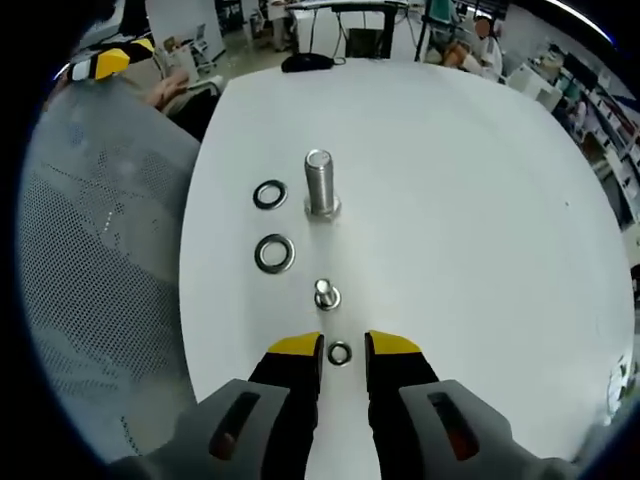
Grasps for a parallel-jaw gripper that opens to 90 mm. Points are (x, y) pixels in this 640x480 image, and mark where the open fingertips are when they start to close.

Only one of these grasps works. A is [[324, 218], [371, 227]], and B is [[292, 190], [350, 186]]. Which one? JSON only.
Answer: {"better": "B", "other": "misses"}

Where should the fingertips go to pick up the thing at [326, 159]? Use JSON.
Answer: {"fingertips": [[298, 185], [345, 189]]}

